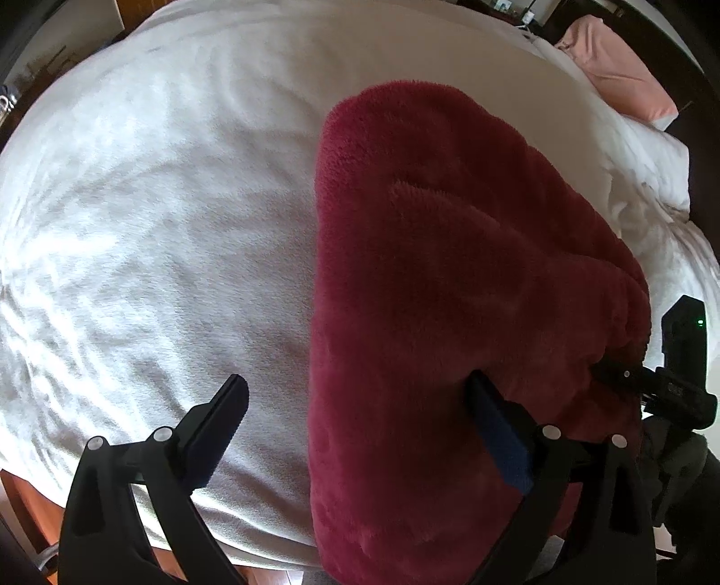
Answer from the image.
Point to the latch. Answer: This photo doesn't show any latch.
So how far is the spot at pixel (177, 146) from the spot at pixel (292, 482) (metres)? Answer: about 0.285 m
